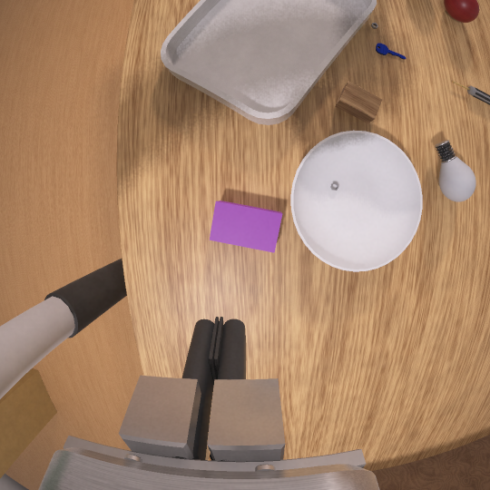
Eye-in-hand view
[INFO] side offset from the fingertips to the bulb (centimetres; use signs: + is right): 28.5
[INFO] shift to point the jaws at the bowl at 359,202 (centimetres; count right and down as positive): 16.1, -0.7
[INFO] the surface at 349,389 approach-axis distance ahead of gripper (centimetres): 18.2
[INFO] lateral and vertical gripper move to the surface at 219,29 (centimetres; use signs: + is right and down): -3.1, -26.0
